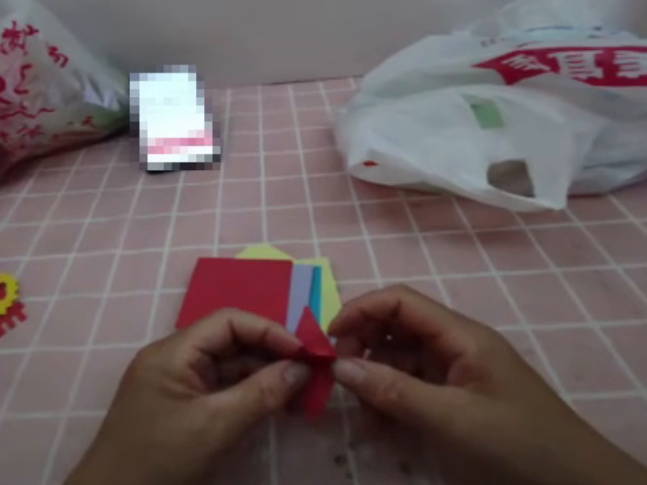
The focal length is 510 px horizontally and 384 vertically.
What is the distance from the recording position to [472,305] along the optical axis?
382 millimetres

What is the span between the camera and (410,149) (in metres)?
0.36

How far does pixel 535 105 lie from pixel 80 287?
0.38 m

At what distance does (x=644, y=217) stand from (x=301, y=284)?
271mm

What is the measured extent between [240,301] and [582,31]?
499 millimetres

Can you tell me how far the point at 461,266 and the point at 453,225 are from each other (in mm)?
47

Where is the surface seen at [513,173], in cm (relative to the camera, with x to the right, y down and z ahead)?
(15.8, -7.9, 45.1)

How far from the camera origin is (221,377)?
298 mm

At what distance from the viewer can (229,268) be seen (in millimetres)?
392

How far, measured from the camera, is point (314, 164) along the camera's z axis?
1.609 ft

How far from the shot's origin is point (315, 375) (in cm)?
28.7

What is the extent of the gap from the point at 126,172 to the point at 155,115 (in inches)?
3.38

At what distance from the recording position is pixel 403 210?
0.44m

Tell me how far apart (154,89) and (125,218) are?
208 millimetres

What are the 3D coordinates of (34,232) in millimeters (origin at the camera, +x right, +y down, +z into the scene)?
(-258, -7, 438)

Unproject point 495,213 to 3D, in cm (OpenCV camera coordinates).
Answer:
(13.5, -3.4, 43.8)

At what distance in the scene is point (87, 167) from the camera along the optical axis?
507 millimetres

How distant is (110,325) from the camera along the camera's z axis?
37.3 cm
